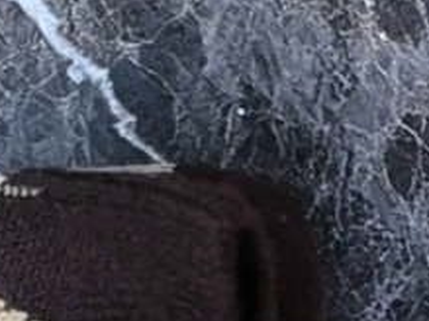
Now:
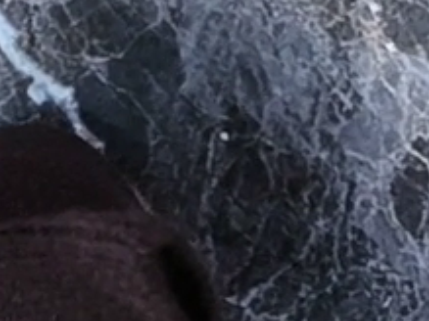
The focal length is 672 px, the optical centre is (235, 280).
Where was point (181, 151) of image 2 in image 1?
[203, 124]
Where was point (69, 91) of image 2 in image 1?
[104, 72]
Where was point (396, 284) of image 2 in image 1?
[390, 241]
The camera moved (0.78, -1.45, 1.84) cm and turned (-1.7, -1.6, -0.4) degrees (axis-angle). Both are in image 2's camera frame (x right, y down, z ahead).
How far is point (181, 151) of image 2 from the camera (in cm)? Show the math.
Same point in image 1: (203, 124)
Lens distortion: small
With the camera's turn undone = (203, 124) rotated by (1.7, 1.6, 0.4) degrees = (223, 103)
Shift in y = 103 − 151 = -48 px
Pixels from centre = 103 − 280 = -177 px
Depth = (focal length × move down − pixels from centre × move ahead) / shift = (672 × (-1.45) − (-177) × 1.84) / (-48) = (-974.4 − (-325.68)) / (-48) = -648.72 / (-48) = 13.5 cm
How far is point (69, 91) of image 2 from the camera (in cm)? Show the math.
Same point in image 1: (104, 72)
Lens distortion: too large to triangulate
Estimated depth ≈ 13.0 cm
